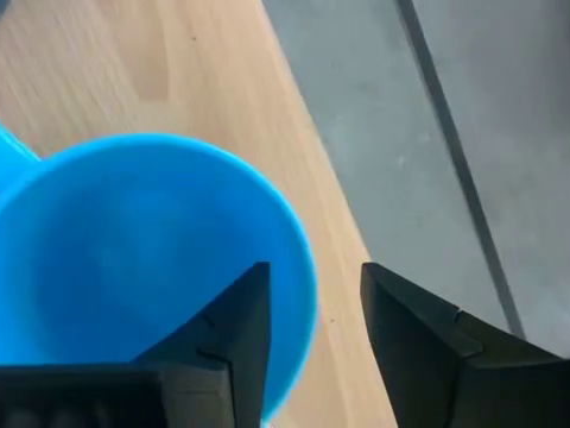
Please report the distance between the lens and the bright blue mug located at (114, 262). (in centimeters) About 15.0 cm
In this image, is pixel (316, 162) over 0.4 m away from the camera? No
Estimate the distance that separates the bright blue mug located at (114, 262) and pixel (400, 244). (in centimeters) About 138.4 cm
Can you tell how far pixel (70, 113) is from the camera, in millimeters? About 170 mm
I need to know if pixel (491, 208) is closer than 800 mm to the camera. No
